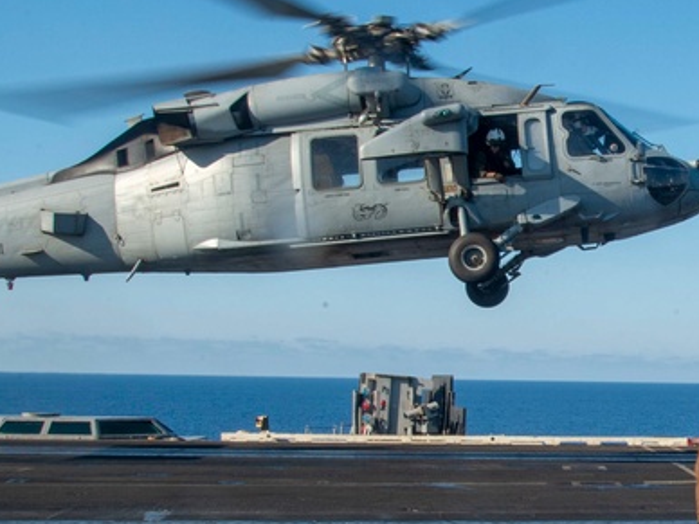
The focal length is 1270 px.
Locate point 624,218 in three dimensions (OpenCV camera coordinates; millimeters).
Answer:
(4553, -718, 20700)

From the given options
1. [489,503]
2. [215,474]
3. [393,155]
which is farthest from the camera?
[393,155]

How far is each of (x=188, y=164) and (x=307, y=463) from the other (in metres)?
5.59

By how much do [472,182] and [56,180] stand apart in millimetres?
7240

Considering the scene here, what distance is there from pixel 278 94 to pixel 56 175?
4566 mm

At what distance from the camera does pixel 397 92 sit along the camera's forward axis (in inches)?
797

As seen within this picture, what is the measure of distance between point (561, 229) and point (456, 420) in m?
15.7

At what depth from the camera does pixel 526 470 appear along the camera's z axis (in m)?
18.6

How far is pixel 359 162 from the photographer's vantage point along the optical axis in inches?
821

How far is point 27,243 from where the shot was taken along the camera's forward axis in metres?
22.5

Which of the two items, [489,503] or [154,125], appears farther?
[154,125]

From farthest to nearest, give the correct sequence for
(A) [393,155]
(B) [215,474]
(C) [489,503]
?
(A) [393,155] > (B) [215,474] > (C) [489,503]

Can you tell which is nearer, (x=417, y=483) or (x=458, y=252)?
(x=417, y=483)

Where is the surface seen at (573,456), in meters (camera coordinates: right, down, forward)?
(4.12, 3.56, 23.04)

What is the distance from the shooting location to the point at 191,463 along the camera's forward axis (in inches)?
769

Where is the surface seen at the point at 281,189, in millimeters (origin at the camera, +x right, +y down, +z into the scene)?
(-1091, -1192, 21059)

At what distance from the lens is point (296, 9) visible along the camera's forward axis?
17645 mm

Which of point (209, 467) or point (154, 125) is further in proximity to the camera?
point (154, 125)

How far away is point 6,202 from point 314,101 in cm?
603

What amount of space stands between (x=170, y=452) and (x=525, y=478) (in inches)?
308

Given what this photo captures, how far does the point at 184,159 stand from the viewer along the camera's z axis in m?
21.7

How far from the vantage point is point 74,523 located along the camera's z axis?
12.3 m

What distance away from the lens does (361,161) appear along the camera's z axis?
68.2 ft
